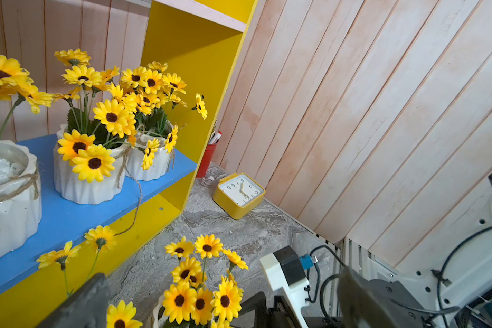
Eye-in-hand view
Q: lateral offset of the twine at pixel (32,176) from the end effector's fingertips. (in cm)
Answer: 18.7 cm left to line up with the twine at pixel (32,176).
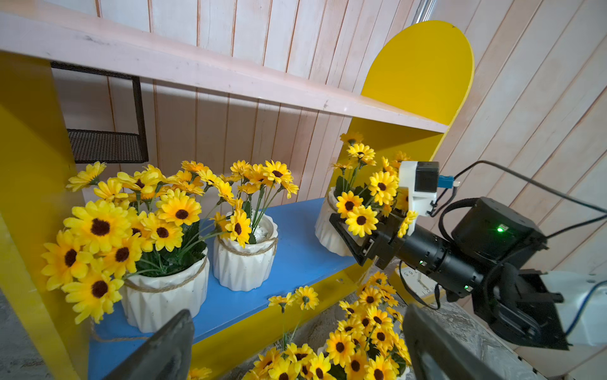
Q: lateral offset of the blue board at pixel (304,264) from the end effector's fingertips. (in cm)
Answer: 1.1 cm right to line up with the blue board at pixel (304,264).
